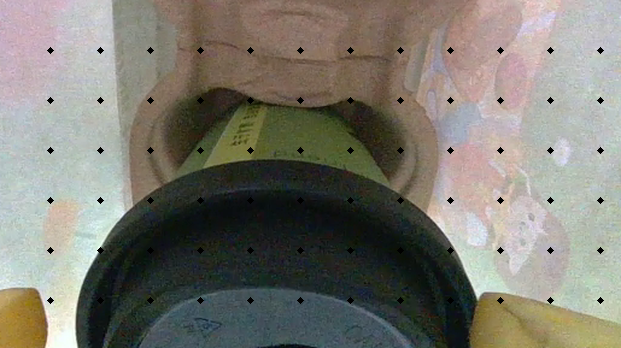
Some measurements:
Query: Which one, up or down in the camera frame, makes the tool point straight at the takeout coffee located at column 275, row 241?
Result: up
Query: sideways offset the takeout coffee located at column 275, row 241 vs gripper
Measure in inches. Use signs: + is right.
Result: +0.1
